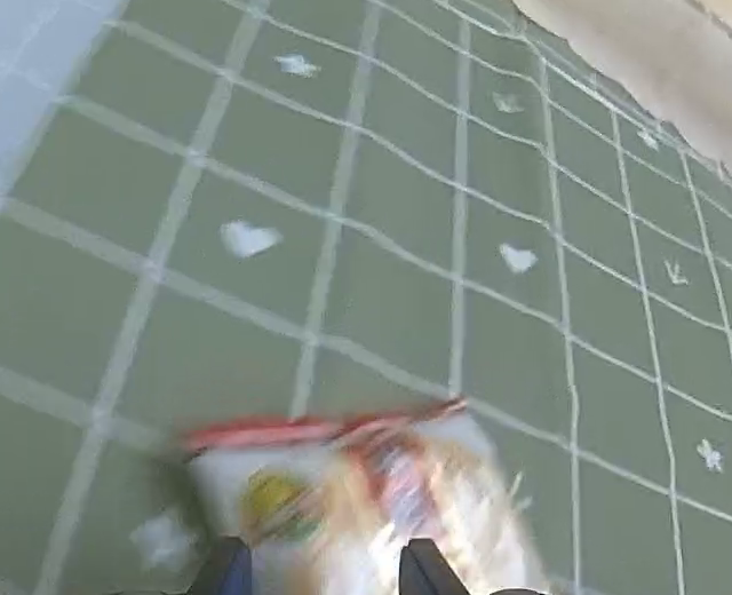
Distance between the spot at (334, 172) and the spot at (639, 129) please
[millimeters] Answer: The distance is about 224 mm.
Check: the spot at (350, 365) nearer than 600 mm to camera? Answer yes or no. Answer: Yes
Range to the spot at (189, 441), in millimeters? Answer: Looks like 200 mm.
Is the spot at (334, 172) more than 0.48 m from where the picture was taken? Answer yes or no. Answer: No
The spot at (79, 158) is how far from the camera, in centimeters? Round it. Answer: Roughly 23 cm from the viewpoint.
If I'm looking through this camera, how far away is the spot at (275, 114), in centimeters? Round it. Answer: It's roughly 29 cm from the lens.
